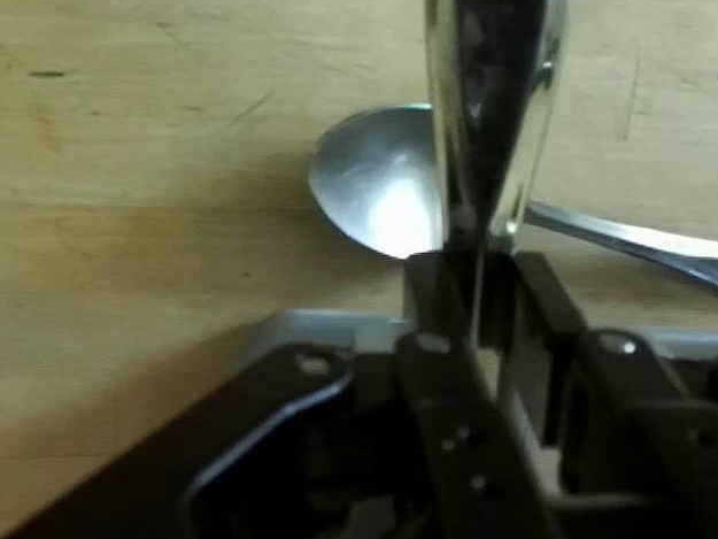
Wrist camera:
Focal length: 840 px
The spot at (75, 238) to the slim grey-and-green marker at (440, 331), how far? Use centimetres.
no slim grey-and-green marker in view
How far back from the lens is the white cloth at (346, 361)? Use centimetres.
white cloth not visible
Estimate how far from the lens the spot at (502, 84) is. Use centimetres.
15.9 centimetres
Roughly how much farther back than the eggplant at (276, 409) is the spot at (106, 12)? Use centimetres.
no eggplant in this image
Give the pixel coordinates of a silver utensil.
(496, 20)
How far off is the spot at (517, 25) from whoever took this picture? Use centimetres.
15.6 centimetres
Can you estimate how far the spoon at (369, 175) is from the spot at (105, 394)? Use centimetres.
9.3 centimetres
